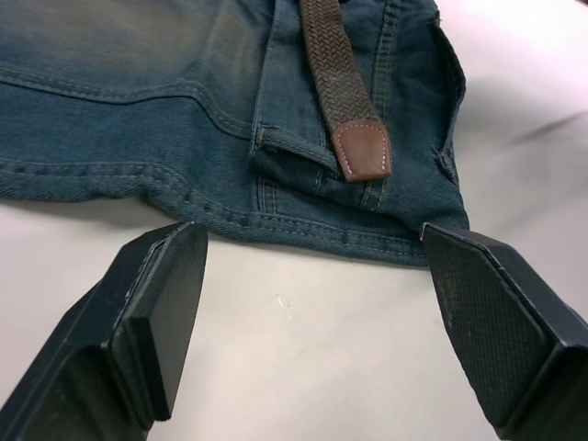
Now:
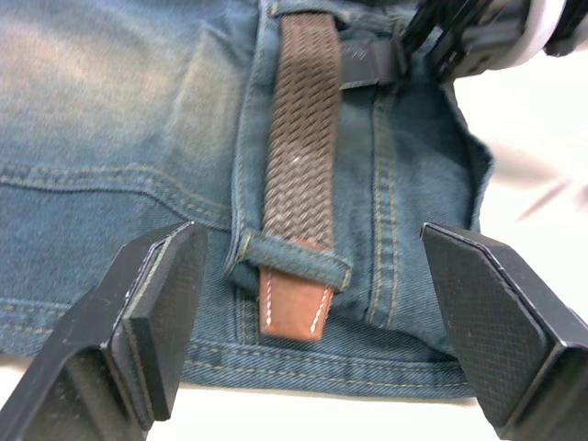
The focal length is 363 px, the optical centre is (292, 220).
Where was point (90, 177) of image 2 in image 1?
[147, 92]
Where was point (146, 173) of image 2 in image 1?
[192, 84]
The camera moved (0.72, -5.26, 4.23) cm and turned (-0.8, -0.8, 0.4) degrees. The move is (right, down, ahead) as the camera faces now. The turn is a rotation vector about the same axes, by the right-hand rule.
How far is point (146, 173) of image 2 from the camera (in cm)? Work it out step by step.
In image 1: (192, 84)
Lens distortion: small
Without the rotation = (192, 84) rotated by (0.8, 0.8, -0.4) degrees = (196, 79)
Disparity in y = 79 − 173 = -94 px
Pixels from centre = 79 − 220 = -141 px
Depth = (focal length × move down − pixels from centre × move ahead) ÷ disparity = (363 × (-5.26) − (-141) × 4.23) ÷ (-94) = (-1909.38 − (-596.43)) ÷ (-94) = -1312.95 ÷ (-94) = 14.0 cm
